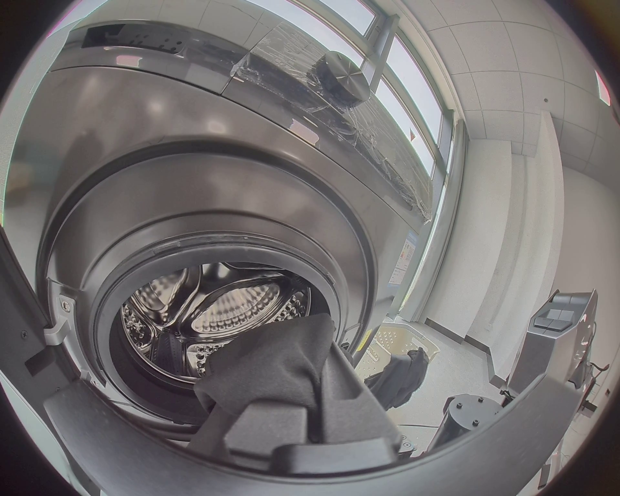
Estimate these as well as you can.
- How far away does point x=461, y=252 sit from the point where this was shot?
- 156.8 cm
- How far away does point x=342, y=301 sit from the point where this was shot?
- 23.7 cm
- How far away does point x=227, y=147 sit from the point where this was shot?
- 10.1 cm
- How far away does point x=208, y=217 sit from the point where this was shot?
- 11.6 cm
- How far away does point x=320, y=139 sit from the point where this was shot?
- 13.2 cm
